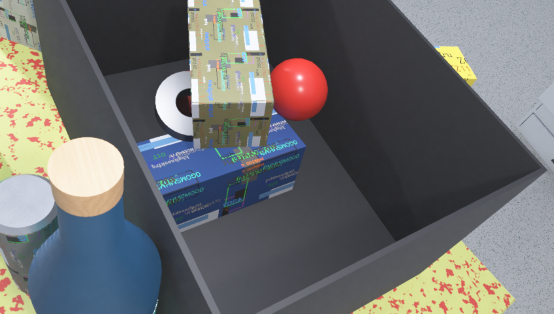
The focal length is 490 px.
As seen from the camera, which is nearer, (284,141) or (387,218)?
(284,141)

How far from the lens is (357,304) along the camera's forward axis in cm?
48.1

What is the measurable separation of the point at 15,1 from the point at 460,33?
2269mm

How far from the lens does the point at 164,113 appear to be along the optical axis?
48.0 cm

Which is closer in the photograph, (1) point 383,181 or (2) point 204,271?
(2) point 204,271

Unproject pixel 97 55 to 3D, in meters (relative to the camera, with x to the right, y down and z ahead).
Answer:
(-0.217, -0.123, 0.587)

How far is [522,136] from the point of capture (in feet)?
6.842

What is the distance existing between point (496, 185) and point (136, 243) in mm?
325

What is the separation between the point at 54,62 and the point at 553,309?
1.705 m

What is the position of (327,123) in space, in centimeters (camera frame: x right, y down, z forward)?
(6.6, -4.4, 63.4)

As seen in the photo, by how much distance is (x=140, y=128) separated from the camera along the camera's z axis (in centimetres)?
58.7

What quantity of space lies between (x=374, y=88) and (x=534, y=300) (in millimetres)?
1414

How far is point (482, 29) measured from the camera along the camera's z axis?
2503mm

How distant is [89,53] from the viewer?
0.349 metres

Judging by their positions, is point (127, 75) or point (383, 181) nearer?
point (383, 181)

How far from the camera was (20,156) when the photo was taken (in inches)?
20.89

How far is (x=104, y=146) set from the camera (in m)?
0.212

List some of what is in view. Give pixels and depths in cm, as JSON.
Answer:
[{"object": "box", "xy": [228, 74], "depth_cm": 41.6}, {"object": "bottle", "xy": [93, 240], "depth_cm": 22.8}, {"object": "can", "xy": [25, 222], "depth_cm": 35.4}]
